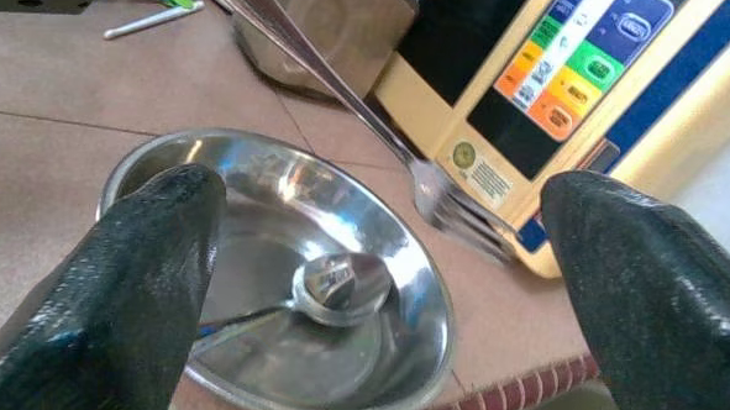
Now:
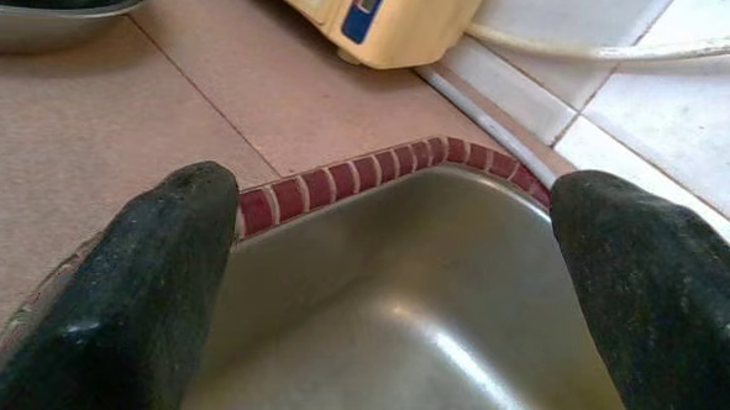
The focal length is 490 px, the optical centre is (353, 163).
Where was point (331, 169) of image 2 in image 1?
[504, 388]
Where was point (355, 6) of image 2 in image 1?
[533, 221]
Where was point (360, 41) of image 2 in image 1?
[531, 250]
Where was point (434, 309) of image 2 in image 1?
out of view
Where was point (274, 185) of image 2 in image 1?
[461, 403]
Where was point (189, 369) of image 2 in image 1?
on the gripper
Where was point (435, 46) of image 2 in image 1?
hidden
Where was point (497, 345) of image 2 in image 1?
out of view
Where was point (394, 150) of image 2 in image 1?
[554, 367]
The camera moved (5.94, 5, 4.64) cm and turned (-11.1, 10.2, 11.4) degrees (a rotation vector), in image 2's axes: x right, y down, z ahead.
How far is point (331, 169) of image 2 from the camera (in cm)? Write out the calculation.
Same point in image 1: (504, 388)
Lens distortion: small
Without the rotation = (504, 388) rotated by (11.1, -10.2, -11.4) degrees = (435, 253)
Parallax in x = 435 - 331 = 104 px
Pixels from centre = 435 - 353 = 82 px
Depth = (focal length * move right - pixels from centre * move ahead) / parallax = (490 * 5.94 - 82 * 4.64) / 104 = (2910.6 - 380.48) / 104 = 2530.12 / 104 = 24.3 cm
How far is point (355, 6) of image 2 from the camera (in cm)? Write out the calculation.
Same point in image 1: (533, 221)
Lens distortion: small
Without the rotation = (533, 221) rotated by (11.1, -10.2, -11.4) degrees = (438, 99)
Parallax in y = 99 - 6 = 93 px
Pixels from centre = 99 - 163 = -64 px
Depth = (focal length * move down - pixels from centre * move ahead) / parallax = (490 * 5 - (-64) * 4.64) / 93 = (2450 - (-296.96)) / 93 = 2746.96 / 93 = 29.5 cm
